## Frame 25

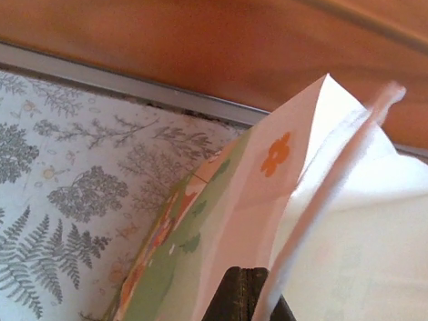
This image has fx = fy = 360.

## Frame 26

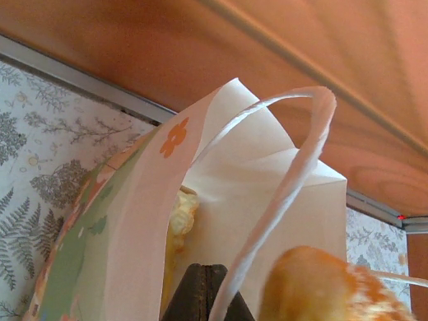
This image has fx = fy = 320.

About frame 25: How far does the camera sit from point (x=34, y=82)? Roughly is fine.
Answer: Approximately 381 millimeters.
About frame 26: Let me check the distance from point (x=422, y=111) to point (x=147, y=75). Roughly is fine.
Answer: Just about 369 millimeters.
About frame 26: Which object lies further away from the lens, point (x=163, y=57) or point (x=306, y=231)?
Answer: That's point (x=163, y=57).
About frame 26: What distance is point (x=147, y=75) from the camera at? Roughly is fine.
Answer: That's 415 millimeters.
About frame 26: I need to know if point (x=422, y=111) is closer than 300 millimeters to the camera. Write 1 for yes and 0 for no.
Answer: 0
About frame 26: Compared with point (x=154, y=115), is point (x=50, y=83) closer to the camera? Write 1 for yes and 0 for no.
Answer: 1
